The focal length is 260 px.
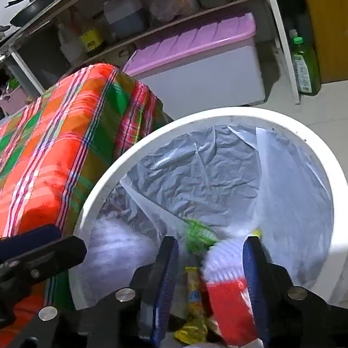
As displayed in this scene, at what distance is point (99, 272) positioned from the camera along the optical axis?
0.760 feet

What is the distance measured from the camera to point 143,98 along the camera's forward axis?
47.4 centimetres

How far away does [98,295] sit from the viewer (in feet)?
0.683

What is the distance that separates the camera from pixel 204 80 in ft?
3.066

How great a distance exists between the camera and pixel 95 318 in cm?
6.9

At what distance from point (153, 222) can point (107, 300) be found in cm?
24.5

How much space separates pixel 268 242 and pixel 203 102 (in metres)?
0.797

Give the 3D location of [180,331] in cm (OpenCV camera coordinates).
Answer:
(0.2, 16.3, 23.7)

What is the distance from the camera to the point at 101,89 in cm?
39.1

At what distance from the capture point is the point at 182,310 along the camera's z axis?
10.56 inches

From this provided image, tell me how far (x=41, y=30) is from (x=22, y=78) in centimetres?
30.9

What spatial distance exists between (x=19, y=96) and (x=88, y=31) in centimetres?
44.5

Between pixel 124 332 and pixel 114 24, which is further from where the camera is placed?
pixel 114 24

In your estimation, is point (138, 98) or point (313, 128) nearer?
point (138, 98)

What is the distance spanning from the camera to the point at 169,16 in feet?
3.219

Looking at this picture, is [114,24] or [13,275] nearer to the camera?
[13,275]

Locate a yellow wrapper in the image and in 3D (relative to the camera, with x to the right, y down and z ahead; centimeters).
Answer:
(193, 298), at (2.0, 14.2, 27.3)

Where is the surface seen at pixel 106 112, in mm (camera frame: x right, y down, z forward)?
(-103, -91, 375)

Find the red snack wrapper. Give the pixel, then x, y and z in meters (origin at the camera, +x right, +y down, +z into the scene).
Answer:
(232, 311), at (0.055, 0.138, 0.231)
